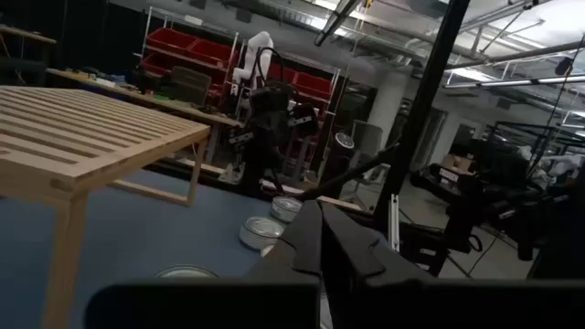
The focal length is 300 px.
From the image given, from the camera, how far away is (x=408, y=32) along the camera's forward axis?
163.38 inches

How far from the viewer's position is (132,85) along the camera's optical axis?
297.0 centimetres

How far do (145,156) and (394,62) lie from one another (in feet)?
15.522

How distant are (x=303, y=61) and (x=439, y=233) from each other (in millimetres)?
3985

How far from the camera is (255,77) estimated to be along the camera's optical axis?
103.48 inches

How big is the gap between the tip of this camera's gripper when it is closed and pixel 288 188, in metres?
0.739

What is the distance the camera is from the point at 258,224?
0.541 m

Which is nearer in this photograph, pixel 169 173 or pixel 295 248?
pixel 295 248

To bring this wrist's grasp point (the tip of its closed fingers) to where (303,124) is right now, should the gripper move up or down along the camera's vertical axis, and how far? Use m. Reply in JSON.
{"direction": "up", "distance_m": 0.105}

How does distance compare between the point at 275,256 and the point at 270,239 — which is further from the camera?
the point at 270,239

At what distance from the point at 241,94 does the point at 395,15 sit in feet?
8.826

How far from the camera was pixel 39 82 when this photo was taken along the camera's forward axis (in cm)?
294.5

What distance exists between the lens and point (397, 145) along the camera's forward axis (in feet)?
2.494

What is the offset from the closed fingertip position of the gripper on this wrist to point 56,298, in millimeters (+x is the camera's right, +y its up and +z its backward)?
(-199, -85, -123)

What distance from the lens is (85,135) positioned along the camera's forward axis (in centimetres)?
30.4

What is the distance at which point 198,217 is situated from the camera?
1.880 ft

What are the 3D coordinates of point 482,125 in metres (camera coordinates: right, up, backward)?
(2.862, 0.634, -4.476)

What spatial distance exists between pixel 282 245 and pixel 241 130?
0.544 meters

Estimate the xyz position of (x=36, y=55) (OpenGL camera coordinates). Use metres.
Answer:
(-2.699, 1.170, -3.064)

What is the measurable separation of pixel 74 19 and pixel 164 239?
4.115m

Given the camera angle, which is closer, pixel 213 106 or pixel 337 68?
pixel 213 106

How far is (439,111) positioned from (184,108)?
362.4cm

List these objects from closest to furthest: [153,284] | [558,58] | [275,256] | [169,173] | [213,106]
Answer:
[153,284], [275,256], [169,173], [213,106], [558,58]

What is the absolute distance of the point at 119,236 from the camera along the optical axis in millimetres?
443

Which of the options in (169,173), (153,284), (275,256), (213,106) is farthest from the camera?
(213,106)

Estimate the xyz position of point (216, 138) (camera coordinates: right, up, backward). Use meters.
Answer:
(-0.833, 0.307, -3.155)

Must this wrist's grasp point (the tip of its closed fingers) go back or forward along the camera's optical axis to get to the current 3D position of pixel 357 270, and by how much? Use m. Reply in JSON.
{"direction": "back", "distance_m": 0.047}
